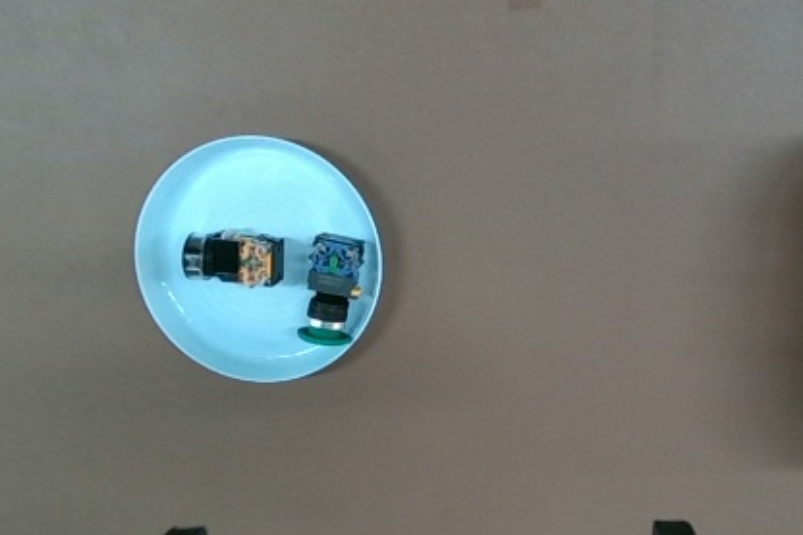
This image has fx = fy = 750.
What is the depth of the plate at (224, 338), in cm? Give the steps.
Actual size: about 18.5 cm
Edge pixels: (134, 258), (383, 258)
Apparent size = 383 - 134 = 249 px
Distance = focal length * actual size / apparent size = 750 * 18.5 / 249 = 55.7 cm
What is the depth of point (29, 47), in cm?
54.7
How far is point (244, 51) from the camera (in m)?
0.541
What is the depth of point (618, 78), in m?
0.531
